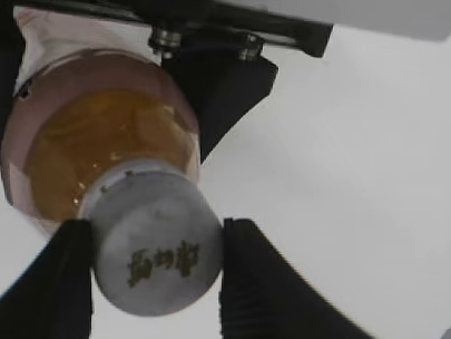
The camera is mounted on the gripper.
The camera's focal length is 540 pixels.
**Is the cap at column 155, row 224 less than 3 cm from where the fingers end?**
Yes

